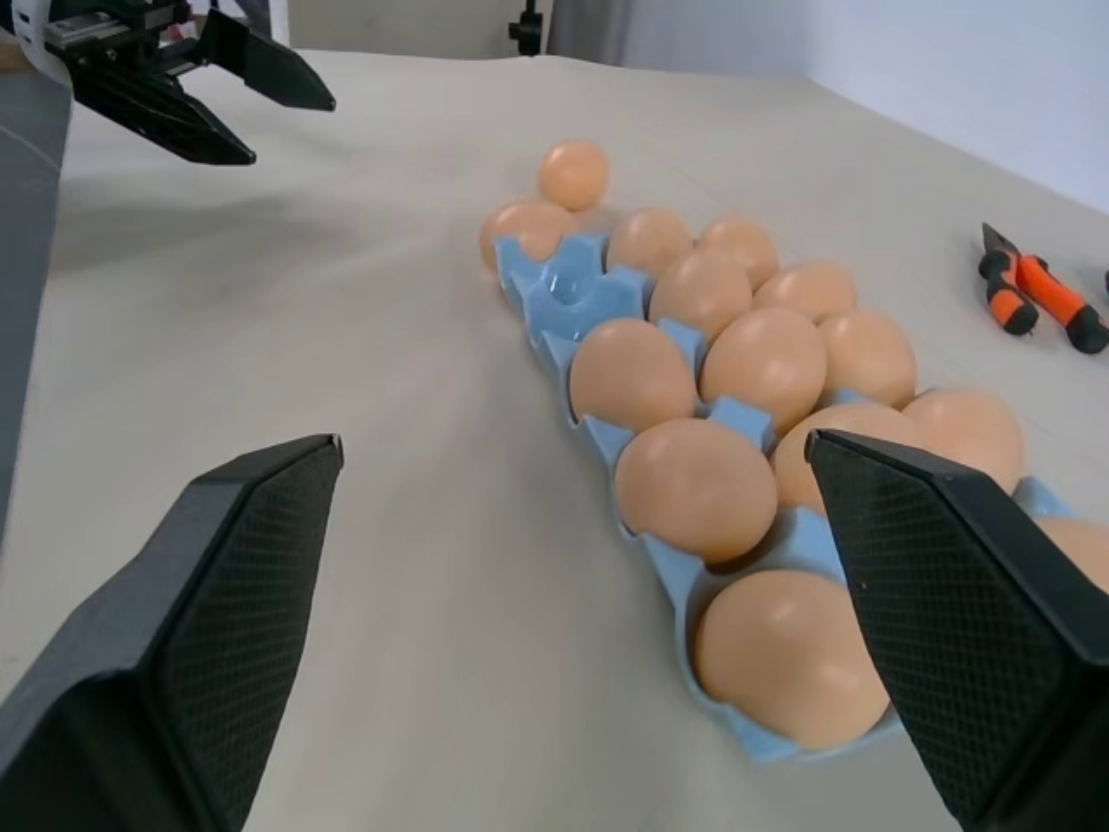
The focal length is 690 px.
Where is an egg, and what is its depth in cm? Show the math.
Location: (695, 484)
Endpoints: (620, 454), (774, 518)
Size in the image = sqrt((774 - 620)^2 + (518 - 454)^2) = 167 px
Actual size ≈ 4.6 cm
Distance from the camera = focal length * actual size / size in the image = 690 * 4.6 / 167 = 19.0 cm
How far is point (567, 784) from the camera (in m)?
0.159
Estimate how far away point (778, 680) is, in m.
0.153
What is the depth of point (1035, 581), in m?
0.062
